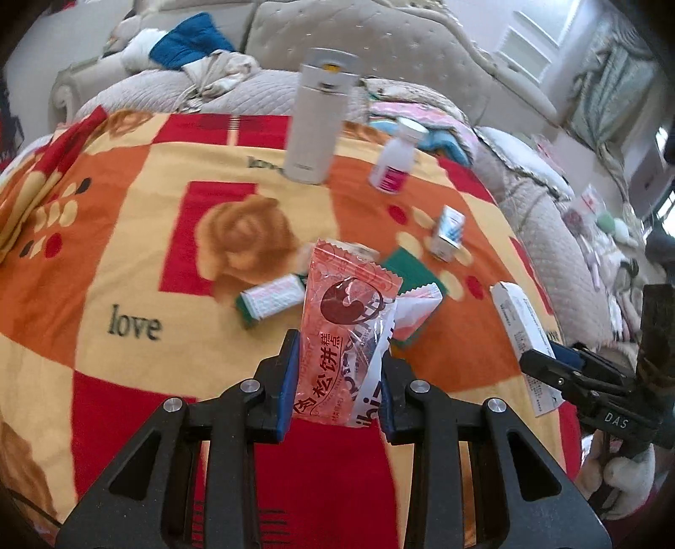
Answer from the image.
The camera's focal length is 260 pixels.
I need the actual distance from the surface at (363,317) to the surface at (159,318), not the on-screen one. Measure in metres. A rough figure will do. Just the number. 0.17
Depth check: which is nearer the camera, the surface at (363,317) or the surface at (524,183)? surface at (363,317)
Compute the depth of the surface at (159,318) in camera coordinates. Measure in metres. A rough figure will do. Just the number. 0.18
